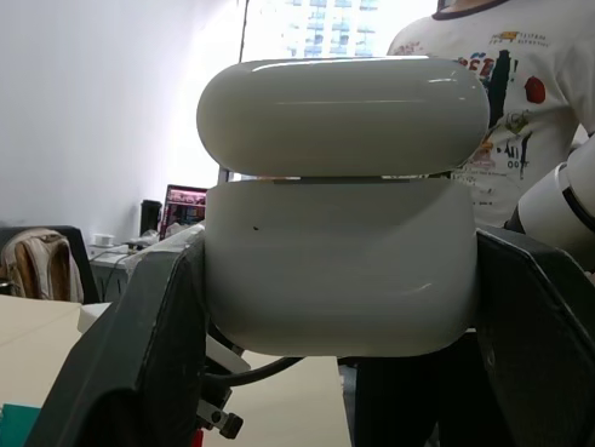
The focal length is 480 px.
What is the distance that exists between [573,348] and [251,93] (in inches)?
2.38

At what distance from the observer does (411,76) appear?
0.257ft

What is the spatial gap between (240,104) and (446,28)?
90.3cm

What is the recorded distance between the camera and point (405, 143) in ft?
0.266

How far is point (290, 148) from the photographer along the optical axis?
83 millimetres

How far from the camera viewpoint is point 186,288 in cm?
8.1

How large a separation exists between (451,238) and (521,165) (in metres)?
0.787

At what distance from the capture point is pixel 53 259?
3.764 ft

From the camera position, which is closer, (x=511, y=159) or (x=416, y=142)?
(x=416, y=142)

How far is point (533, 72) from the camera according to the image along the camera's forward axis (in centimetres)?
78.4

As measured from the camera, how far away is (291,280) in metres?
0.086

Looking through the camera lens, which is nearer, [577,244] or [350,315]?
[350,315]

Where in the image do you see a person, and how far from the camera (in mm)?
(526, 36), 794 mm

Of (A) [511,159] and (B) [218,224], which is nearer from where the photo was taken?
(B) [218,224]

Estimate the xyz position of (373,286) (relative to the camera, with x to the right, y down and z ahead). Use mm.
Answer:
(13, 11, 84)

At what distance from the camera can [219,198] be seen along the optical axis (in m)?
0.090

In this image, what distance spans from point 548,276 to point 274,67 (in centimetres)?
5.5

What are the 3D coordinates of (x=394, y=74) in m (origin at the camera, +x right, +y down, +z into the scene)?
(0.016, -0.025, 0.079)
